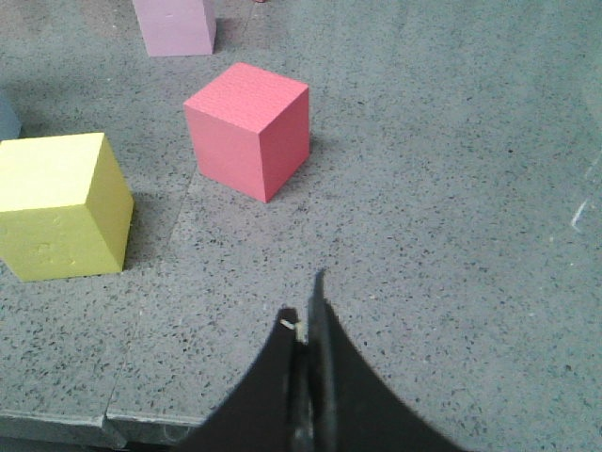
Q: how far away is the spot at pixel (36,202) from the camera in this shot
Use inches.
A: Estimated at 9.5in.
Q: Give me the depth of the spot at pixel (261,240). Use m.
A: Somewhere near 0.302m.
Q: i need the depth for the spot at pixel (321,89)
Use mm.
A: It's 418mm away.
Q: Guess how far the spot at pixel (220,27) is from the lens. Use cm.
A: It's about 50.0cm away.
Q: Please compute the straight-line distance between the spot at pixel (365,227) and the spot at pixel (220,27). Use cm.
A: Around 31.1cm.
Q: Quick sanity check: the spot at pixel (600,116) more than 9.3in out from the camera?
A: yes
